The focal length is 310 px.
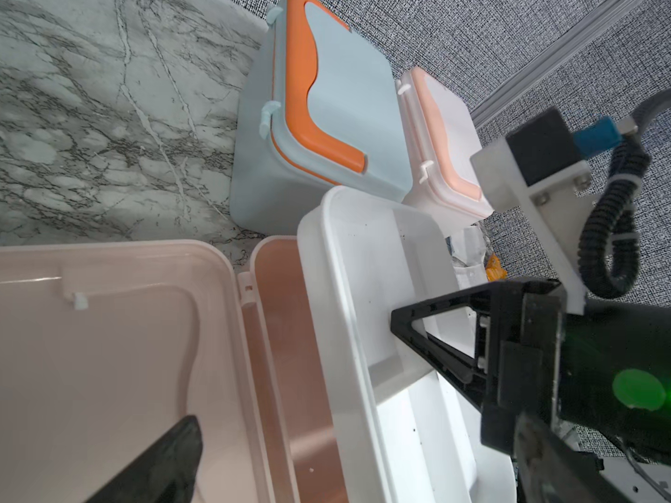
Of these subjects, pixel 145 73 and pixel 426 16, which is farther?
pixel 426 16

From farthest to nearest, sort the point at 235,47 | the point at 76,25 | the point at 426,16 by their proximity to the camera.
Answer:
the point at 426,16
the point at 235,47
the point at 76,25

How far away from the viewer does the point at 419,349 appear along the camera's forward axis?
19.2 centimetres

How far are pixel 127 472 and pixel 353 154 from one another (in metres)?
0.252

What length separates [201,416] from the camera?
0.863 feet

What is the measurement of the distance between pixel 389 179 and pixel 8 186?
0.308m

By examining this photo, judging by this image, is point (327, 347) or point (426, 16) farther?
point (426, 16)

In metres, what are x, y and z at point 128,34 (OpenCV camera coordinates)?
(-0.232, -0.230, 0.367)

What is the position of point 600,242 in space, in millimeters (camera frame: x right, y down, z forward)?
(113, -3, 128)

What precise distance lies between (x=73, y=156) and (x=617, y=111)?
934 mm

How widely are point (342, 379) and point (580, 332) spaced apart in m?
0.105

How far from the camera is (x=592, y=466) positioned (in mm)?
69

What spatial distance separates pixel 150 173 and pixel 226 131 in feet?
0.367

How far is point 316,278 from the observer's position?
17.0 centimetres

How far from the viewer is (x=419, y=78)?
450 mm

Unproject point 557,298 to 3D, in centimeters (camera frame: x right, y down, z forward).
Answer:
(8.8, 1.7, 11.9)

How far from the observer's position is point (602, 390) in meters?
0.119

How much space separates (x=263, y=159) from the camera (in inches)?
11.02

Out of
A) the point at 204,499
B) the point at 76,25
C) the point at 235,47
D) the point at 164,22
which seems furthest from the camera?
the point at 235,47

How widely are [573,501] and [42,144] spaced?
0.390 metres

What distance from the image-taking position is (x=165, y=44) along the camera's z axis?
1.289 feet

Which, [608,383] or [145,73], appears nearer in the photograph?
[608,383]

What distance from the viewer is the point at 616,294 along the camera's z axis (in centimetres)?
12.8
